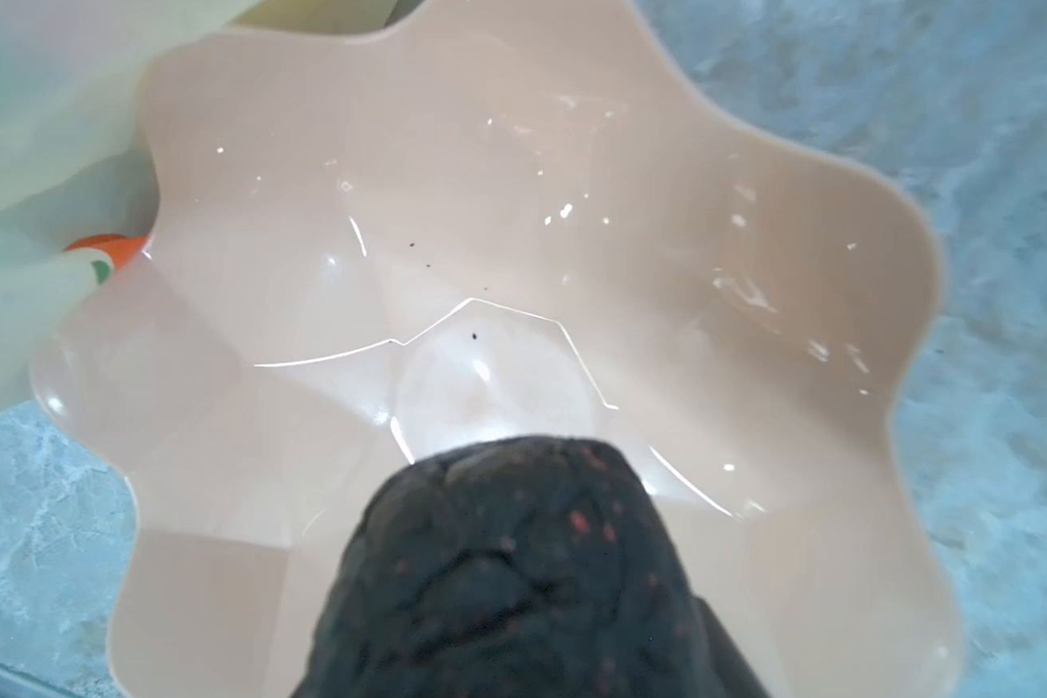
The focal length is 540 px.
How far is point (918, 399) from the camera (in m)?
0.181
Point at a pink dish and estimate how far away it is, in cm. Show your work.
Position in the image: (626, 175)
Opposite edges: (64, 323), (929, 328)
Apparent size = √((929 - 64)² + (328 - 323)²) = 865 px
True size ≈ 23.6 cm
Depth = focal length × true size / apparent size = 540 × 23.6 / 865 = 14.7 cm
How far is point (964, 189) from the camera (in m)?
0.169
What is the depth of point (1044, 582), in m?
0.184
